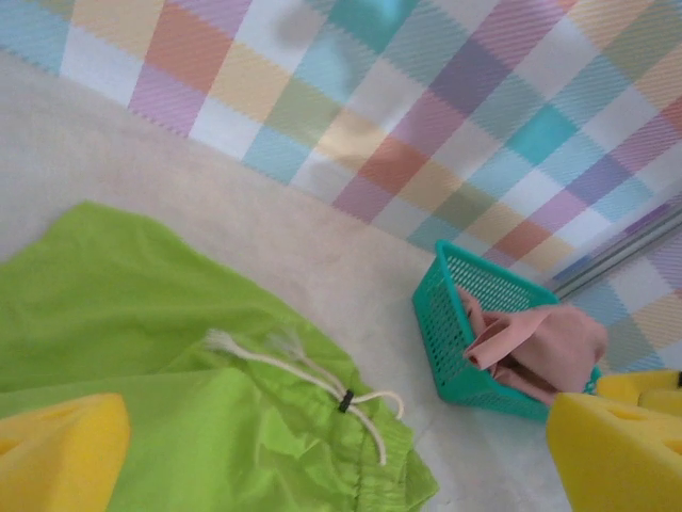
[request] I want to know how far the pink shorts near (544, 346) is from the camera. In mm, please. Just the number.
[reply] 522
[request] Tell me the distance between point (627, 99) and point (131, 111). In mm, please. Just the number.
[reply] 748
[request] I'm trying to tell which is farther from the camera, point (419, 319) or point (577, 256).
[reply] point (577, 256)
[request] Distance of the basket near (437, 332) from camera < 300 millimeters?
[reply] nope
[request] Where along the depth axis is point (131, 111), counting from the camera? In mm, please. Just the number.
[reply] 592
